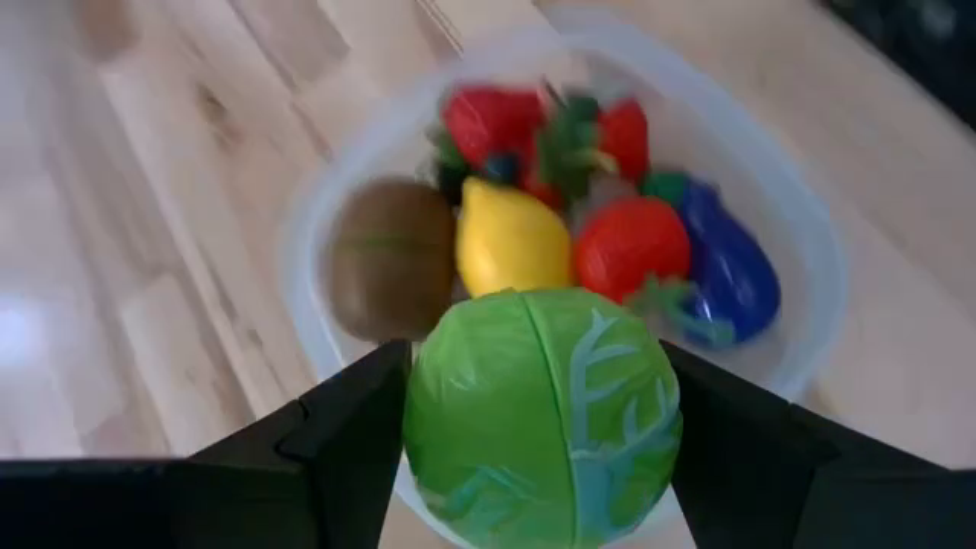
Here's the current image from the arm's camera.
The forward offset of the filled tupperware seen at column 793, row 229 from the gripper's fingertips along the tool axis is 9 cm.
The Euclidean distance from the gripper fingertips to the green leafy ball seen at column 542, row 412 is 4 cm.
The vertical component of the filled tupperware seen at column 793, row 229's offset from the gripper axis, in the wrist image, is 1 cm up.
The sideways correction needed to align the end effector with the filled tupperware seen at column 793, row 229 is 10 cm to the right.
